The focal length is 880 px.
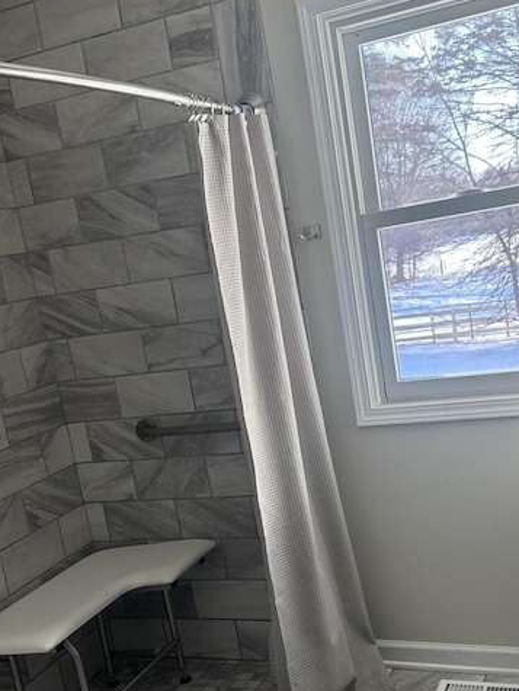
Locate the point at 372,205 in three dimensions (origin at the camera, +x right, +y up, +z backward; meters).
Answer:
(0.35, 0.43, -2.76)

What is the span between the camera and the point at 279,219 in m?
2.70

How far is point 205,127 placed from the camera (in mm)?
2503

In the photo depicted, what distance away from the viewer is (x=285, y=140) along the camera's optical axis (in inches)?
109

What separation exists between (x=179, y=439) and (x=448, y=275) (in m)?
1.08

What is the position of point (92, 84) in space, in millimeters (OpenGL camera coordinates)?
(-405, 630, -2213)

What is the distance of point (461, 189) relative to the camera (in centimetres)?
264

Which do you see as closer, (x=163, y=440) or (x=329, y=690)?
(x=329, y=690)

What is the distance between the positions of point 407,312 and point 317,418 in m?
0.44

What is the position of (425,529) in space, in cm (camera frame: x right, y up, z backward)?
(53, -59, -279)

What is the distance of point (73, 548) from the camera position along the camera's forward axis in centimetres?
319

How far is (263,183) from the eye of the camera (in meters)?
2.67

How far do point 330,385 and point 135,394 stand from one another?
0.72m

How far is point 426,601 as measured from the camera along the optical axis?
2.83 m

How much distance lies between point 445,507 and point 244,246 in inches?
40.6

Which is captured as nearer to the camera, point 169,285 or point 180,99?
point 180,99

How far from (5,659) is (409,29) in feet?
7.51

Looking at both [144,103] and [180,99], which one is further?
[144,103]

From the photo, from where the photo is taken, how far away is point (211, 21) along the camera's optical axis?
2.80 metres

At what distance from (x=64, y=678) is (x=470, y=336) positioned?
1.86 meters

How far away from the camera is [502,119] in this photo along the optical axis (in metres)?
2.57
